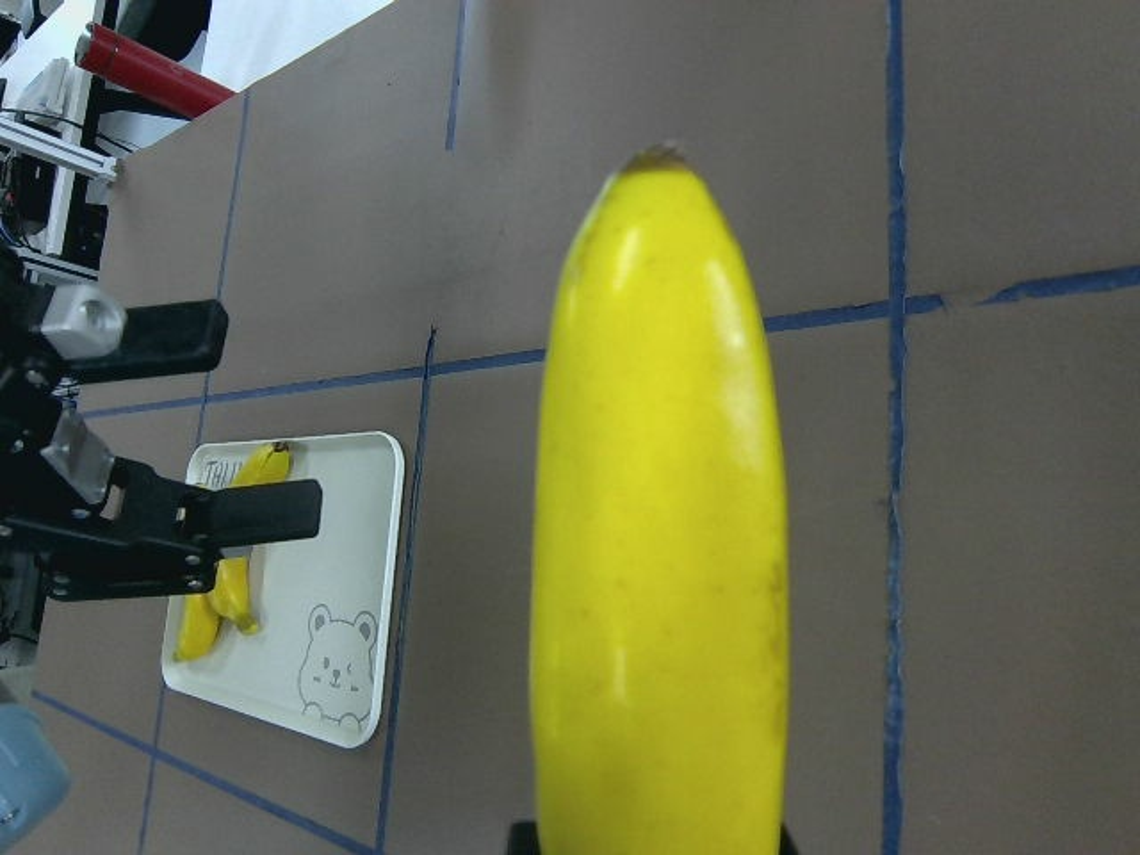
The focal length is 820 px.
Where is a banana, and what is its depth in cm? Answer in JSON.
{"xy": [659, 597], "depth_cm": 11.5}
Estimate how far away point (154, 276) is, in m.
1.131
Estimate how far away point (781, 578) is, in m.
0.125
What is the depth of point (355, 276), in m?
0.813
